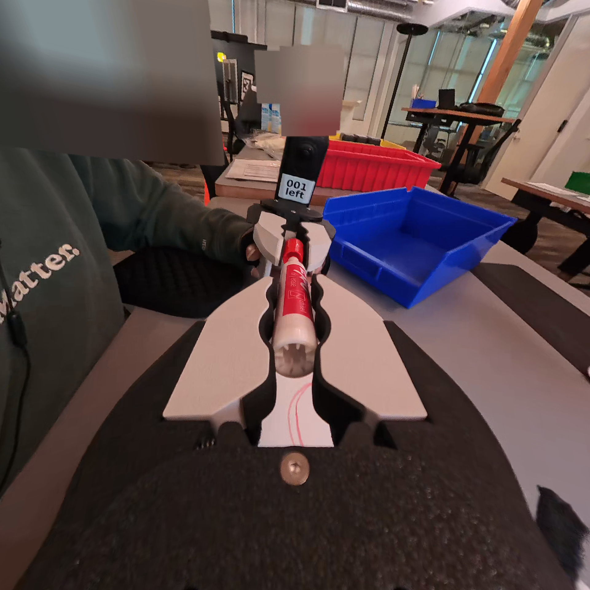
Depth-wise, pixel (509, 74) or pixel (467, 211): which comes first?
pixel (467, 211)

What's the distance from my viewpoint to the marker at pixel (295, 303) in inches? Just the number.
4.2

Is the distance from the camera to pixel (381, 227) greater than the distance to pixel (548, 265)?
Nope

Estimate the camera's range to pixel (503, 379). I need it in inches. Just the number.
11.3

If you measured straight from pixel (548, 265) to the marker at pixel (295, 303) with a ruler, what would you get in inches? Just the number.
129.2

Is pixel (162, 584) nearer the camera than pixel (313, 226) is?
Yep

